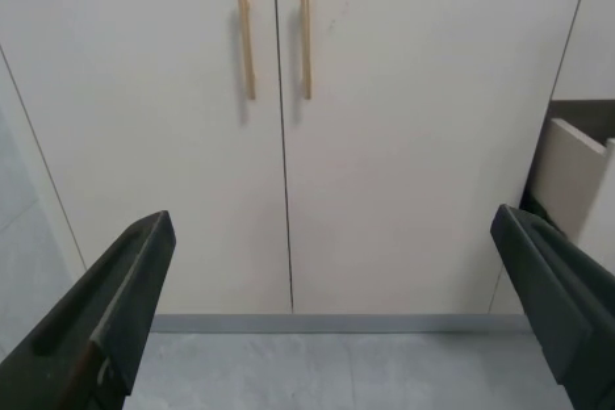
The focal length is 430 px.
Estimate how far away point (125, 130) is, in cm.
68.5
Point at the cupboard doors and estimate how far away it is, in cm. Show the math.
Position in the image: (277, 145)
Opposite edges: (45, 161), (281, 149)
Size in the image = √((281 - 45)² + (161 - 149)²) = 236 px
Real size ≈ 39.5 cm
Distance = focal length × real size / size in the image = 430 × 39.5 / 236 = 72.0 cm
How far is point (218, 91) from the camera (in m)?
0.652
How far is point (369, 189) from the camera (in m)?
0.749
